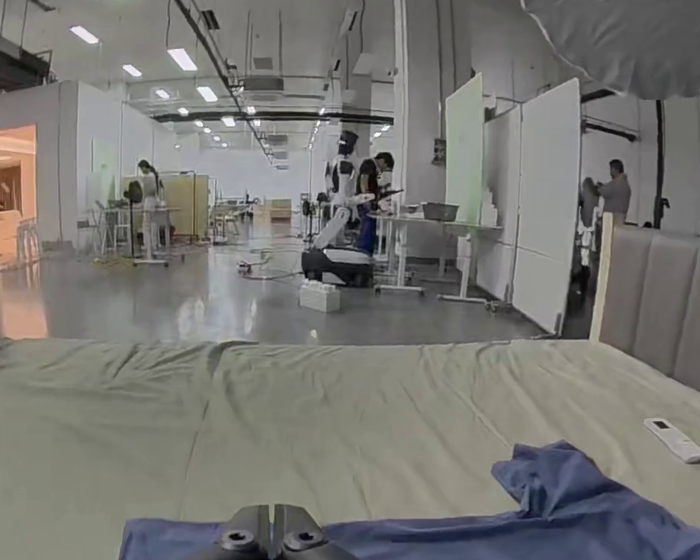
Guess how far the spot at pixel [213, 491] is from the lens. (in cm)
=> 44.4
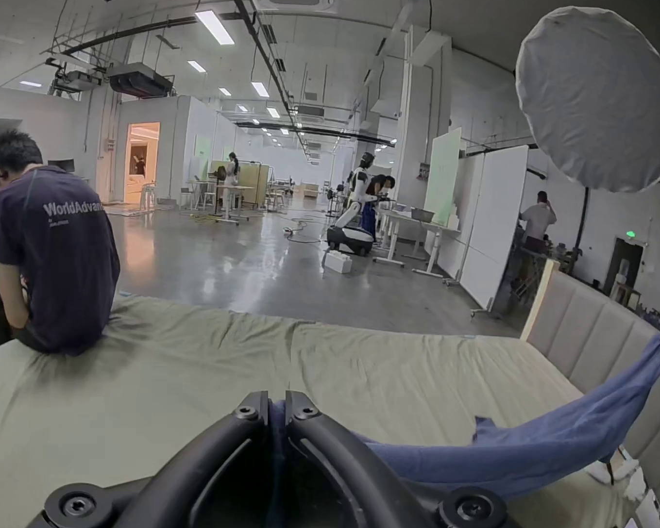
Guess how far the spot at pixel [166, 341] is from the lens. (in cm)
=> 62.2
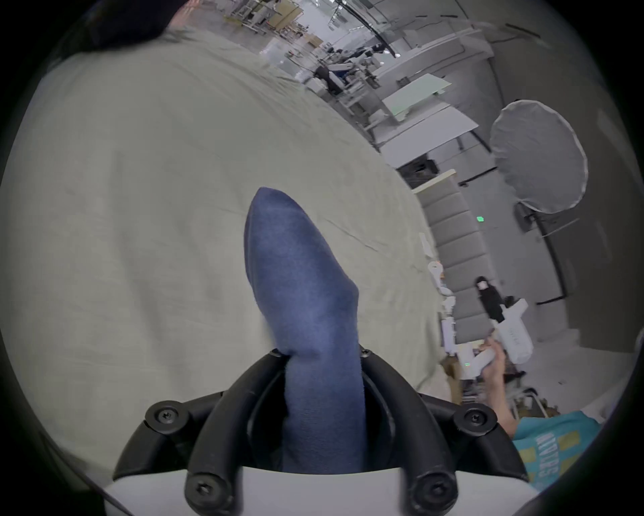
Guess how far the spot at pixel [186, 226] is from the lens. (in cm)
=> 16.5
